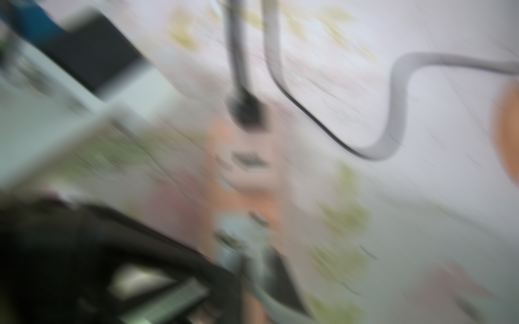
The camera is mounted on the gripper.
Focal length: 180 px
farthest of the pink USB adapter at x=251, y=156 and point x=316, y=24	Point x=316, y=24
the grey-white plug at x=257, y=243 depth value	9.8 cm
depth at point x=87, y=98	7.4 cm
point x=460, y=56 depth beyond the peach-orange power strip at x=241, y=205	4.9 cm
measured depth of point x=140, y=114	8.6 cm
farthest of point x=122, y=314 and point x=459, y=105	Point x=459, y=105
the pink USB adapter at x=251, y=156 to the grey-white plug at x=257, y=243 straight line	4.5 cm
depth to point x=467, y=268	13.7 cm
